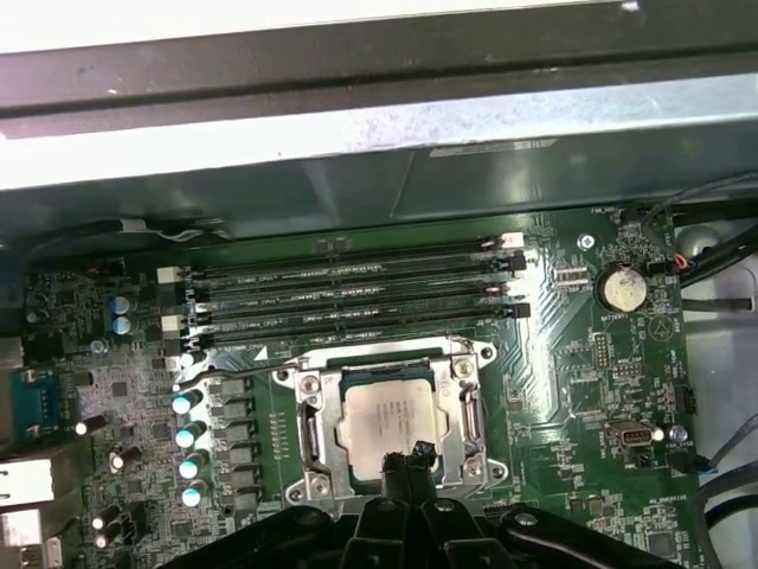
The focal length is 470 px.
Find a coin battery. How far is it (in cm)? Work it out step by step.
Pixel: (620, 288)
Endpoints: (602, 270), (639, 307)
Size in the image = sqrt((639 - 602)^2 + (307 - 270)^2) = 52 px
Real size ≈ 2.4 cm
Distance = focal length * real size / size in the image = 470 * 2.4 / 52 = 21.7 cm
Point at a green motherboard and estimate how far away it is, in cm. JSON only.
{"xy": [570, 390], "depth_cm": 22.1}
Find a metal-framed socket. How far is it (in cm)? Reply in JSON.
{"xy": [310, 415], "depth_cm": 21.3}
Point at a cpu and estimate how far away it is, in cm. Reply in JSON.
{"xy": [390, 417], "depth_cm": 21.0}
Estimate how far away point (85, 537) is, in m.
0.214
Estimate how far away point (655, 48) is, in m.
0.069
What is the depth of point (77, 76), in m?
0.065
